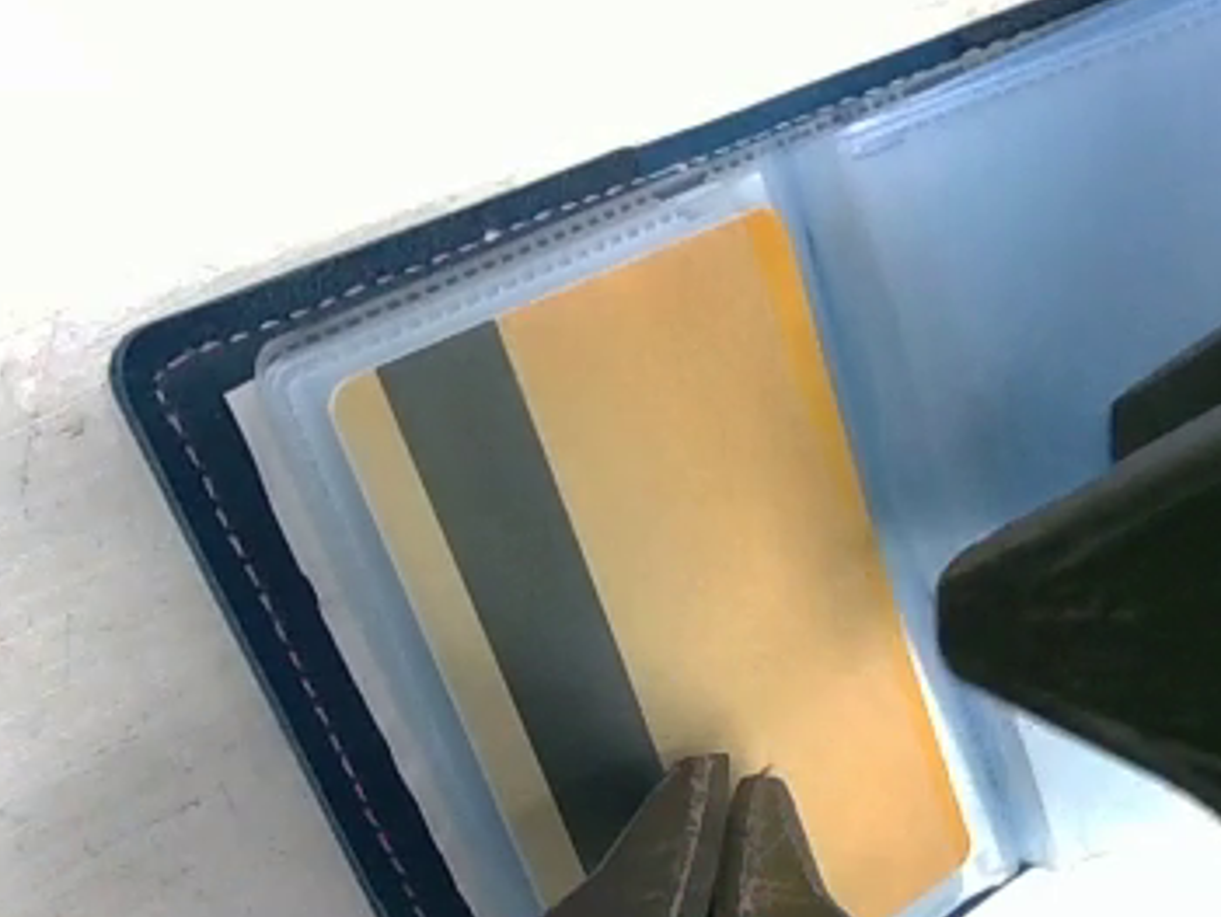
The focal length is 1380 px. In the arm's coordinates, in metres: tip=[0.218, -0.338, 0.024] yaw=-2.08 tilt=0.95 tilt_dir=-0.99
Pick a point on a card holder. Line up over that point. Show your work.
Card holder: pixel (1002, 224)
Where the gripper would land: (681, 785)
Error right in the image: about 0.031 m
Error up in the image: about 0.064 m
Image right, in the arm's axes = (cos(yaw), sin(yaw)) = (cos(-2.08), sin(-2.08)) = (-0.487, -0.873)
Image up, in the arm's axes = (-sin(yaw), cos(yaw)) = (0.873, -0.487)
Move = error right * image right + error up * image up = 0.031 * (-0.487, -0.873) + 0.064 * (0.873, -0.487) = (0.041, -0.058) m
Goal = tip + move = (0.218, -0.338) + (0.041, -0.058) = (0.259, -0.396) m
Distance to move = sqrt(0.041^2 + (-0.058)^2) = 0.071 m
Lined up before moving (within 0.02 m)? 0.071 >= 0.02, so no
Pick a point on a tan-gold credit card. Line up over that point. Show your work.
Tan-gold credit card: pixel (608, 472)
Where the gripper would land: (681, 785)
Error right in the image: about -0.015 m
Error up in the image: about 0.034 m
Image right, in the arm's axes = (cos(yaw), sin(yaw)) = (cos(-2.08), sin(-2.08)) = (-0.487, -0.873)
Image up, in the arm's axes = (-sin(yaw), cos(yaw)) = (0.873, -0.487)
Move = error right * image right + error up * image up = -0.015 * (-0.487, -0.873) + 0.034 * (0.873, -0.487) = (0.037, -0.003) m
Goal = tip + move = (0.218, -0.338) + (0.037, -0.003) = (0.255, -0.341) m
Distance to move = sqrt(0.037^2 + (-0.003)^2) = 0.037 m
Lined up before moving (within 0.02 m)? 0.037 >= 0.02, so no
